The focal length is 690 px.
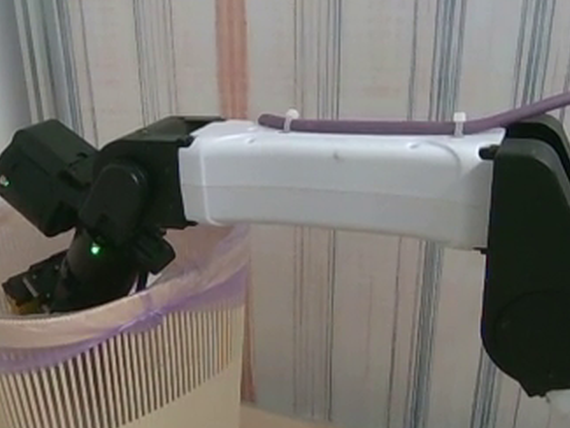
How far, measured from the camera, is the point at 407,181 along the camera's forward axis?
1.226ft

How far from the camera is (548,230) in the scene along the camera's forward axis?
13.38 inches

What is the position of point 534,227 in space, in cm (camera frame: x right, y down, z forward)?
(11.7, 0.7, 34.1)

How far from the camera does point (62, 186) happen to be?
46.0 cm

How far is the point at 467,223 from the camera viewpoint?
368 mm

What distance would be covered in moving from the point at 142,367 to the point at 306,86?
15.12 inches

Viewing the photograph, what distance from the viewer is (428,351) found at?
788mm

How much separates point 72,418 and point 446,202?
0.931 ft

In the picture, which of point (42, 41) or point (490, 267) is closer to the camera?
point (490, 267)

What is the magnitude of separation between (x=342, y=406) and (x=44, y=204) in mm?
520

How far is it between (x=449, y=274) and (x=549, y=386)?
388 mm

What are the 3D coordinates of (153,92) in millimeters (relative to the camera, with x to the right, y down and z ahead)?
(-157, -144, 810)

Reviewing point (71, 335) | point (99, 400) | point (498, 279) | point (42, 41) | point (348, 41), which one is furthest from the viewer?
point (42, 41)

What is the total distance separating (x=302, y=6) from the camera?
2.347 ft

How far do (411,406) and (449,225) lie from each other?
502 mm

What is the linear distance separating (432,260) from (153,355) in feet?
1.240

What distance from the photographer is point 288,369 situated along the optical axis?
0.867 metres

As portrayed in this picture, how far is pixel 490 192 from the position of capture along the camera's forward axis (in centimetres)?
35.7

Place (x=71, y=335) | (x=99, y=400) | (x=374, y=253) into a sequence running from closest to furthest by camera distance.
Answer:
1. (x=71, y=335)
2. (x=99, y=400)
3. (x=374, y=253)

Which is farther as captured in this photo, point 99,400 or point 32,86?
point 32,86

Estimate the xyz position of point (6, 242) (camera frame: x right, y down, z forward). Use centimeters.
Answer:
(-26.1, 2.7, 61.4)

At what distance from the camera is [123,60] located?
0.811 m

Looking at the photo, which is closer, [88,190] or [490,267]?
[490,267]
